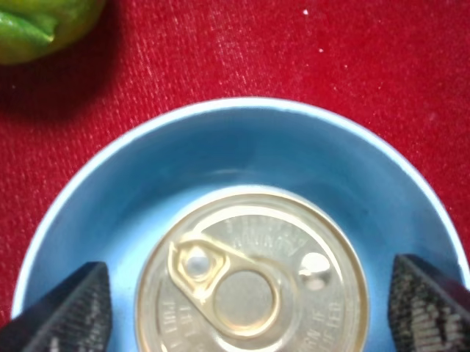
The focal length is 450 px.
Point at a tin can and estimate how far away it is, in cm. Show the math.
Position in the image: (250, 287)
Edge pixels: (145, 268), (361, 268)
Apparent span = 361 - 145 = 216 px
True span ≈ 7.2 cm
Depth = focal length × true span / apparent span = 450 × 7.2 / 216 = 15.0 cm
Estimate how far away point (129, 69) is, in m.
0.16
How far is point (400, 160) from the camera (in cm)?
11.4
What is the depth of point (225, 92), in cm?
16.4
